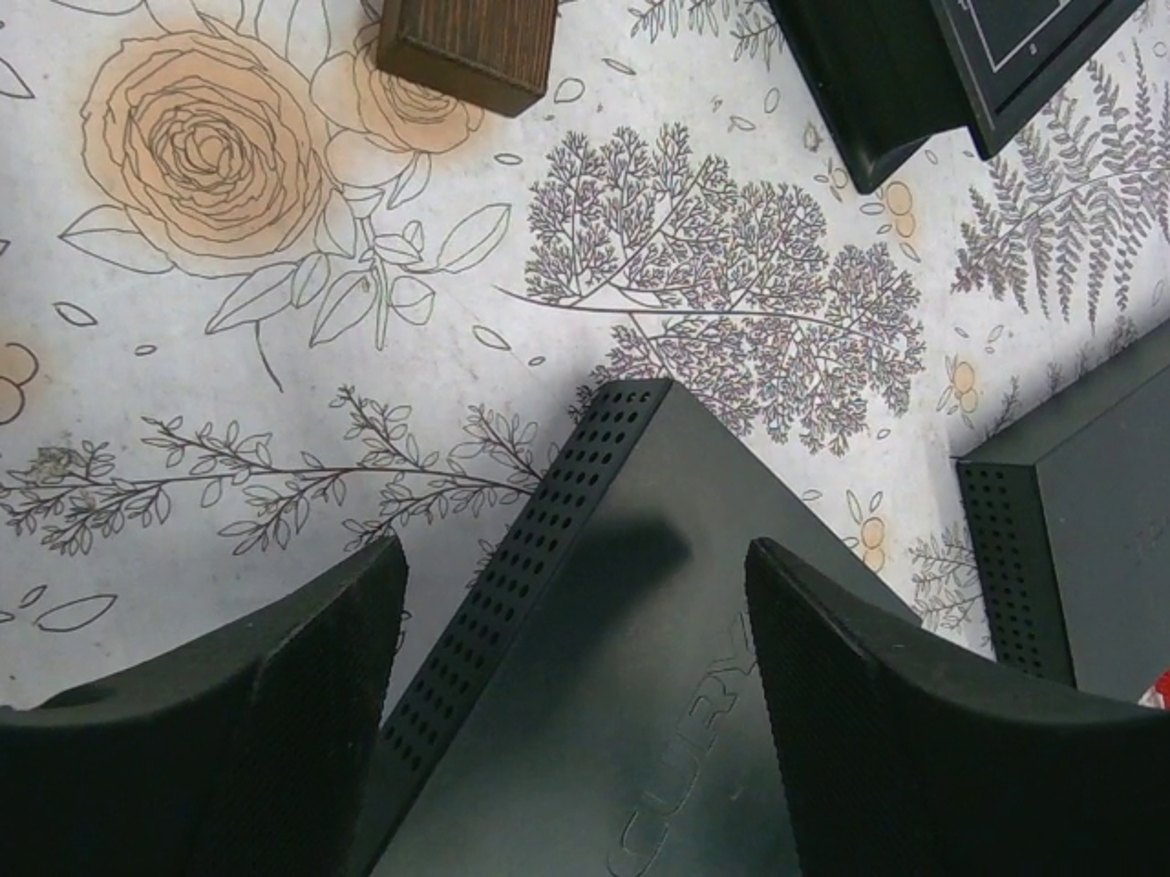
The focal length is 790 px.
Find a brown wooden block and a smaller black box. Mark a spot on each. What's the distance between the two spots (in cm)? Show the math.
Brown wooden block: at (468, 46), depth ≈ 14.1 cm
Smaller black box: at (1119, 492), depth ≈ 24.4 cm
Difference in the image plane ≈ 20.7 cm
Depth difference = 24.4 − 14.1 = 10.3 cm
Total distance = √(difference in the image plane² + depth difference²) = √(20.7² + 10.3²) = 23.1 cm
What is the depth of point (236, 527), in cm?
13.8
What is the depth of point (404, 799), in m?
0.13
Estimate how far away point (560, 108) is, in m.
0.17
